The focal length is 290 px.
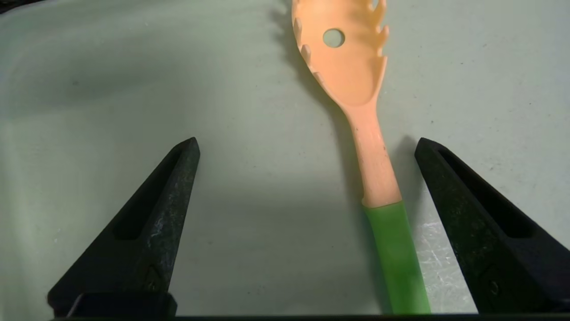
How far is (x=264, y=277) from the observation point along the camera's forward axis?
0.121 m

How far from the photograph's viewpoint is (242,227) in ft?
0.403

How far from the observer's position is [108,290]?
0.061m

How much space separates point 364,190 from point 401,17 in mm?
78

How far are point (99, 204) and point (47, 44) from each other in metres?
0.078

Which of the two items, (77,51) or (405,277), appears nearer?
(405,277)

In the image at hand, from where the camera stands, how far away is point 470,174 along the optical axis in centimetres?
9.3

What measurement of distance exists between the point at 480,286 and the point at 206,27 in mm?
140

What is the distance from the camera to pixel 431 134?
0.402 ft

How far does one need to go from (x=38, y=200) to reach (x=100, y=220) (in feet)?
0.101

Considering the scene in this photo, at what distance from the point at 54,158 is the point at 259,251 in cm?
10.2

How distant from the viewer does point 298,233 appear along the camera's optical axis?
121 millimetres

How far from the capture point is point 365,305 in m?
0.118

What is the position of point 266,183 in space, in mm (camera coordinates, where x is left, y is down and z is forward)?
(7, 10, 123)

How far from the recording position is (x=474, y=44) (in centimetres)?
12.3

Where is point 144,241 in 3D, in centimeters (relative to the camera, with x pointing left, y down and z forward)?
(3.5, 2.1, 7.2)

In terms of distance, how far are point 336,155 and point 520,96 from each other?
8.2 cm

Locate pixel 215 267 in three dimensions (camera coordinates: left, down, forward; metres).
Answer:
(0.028, 0.046, 0.122)

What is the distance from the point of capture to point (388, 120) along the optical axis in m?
0.124
